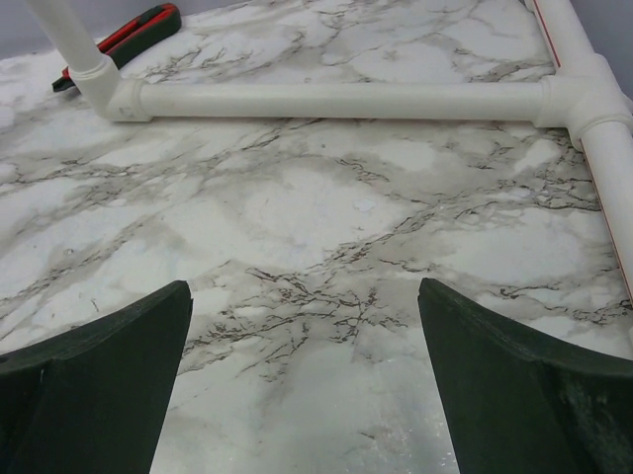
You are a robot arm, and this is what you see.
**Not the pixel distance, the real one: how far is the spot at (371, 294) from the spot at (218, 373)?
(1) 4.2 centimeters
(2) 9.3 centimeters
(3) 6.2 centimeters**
2

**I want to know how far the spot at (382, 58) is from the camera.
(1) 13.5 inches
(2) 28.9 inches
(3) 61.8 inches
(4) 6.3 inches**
1

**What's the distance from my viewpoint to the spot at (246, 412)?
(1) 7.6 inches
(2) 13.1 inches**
1

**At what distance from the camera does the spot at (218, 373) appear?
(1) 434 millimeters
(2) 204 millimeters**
2

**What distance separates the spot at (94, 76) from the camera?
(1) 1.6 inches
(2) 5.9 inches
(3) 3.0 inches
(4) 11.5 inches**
4

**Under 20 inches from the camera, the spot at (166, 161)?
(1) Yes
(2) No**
1

